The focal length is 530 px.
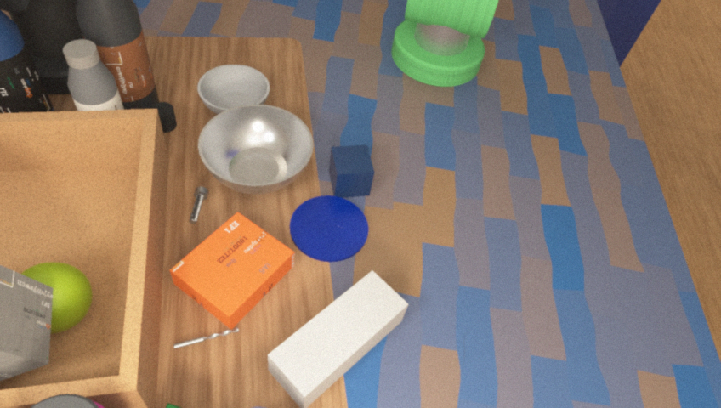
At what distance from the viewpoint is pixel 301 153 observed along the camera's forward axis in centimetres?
61.6

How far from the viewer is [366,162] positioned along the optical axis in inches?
23.40

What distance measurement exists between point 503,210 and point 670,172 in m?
1.78

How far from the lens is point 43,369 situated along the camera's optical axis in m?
0.45

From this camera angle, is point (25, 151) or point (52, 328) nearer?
point (52, 328)

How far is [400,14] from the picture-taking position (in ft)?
2.83

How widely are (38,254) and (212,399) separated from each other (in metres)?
0.23

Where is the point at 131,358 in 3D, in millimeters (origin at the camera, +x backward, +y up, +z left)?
(-398, -116, 172)

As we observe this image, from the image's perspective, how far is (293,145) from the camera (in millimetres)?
628

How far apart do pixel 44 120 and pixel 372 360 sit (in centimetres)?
40.5

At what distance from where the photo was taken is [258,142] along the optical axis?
639mm

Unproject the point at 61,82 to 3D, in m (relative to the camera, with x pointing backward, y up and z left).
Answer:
(-0.642, 0.148, 0.363)

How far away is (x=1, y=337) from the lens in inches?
14.34

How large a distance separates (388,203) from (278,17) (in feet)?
1.27

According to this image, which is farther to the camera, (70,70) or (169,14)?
(169,14)

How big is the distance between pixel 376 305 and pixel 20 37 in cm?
45.9

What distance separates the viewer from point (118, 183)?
0.58 meters

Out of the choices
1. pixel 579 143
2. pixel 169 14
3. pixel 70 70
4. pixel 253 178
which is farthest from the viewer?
pixel 169 14

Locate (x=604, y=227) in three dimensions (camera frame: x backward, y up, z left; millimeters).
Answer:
(-633, -28, -292)

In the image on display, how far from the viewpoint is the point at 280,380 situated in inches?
18.33

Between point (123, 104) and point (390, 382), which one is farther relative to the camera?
point (123, 104)

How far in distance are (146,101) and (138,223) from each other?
0.706ft

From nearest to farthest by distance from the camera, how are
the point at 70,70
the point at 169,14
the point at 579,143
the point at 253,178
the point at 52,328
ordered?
the point at 52,328
the point at 70,70
the point at 253,178
the point at 579,143
the point at 169,14
